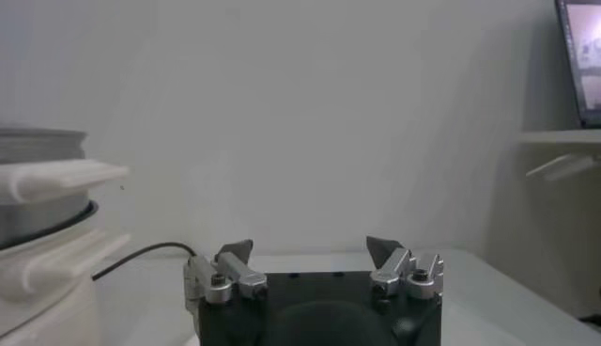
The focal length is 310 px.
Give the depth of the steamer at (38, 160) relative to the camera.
It's roughly 207 mm from the lens.
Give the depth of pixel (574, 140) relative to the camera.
It's roughly 442 mm from the lens.
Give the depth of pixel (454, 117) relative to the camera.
It's roughly 556 mm from the lens.
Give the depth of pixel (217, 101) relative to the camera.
It's roughly 516 mm from the lens.
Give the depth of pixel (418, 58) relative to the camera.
It's roughly 534 mm from the lens.
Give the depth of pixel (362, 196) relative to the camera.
It's roughly 563 mm from the lens.
